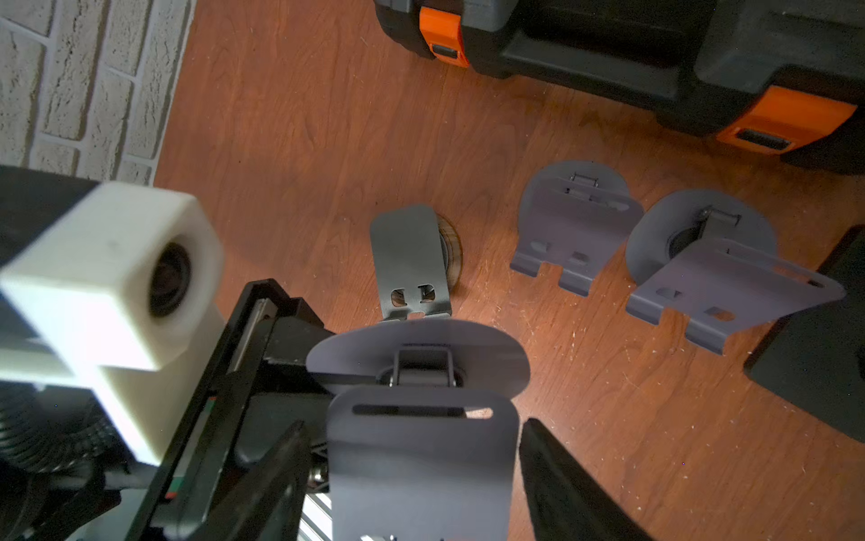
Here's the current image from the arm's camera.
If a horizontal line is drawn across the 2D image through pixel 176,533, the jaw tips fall above it.
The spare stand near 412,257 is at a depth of 282 mm.
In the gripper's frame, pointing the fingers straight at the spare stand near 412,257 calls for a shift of 7 mm left and 32 mm down.
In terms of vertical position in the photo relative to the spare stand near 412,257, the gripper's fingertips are further down.
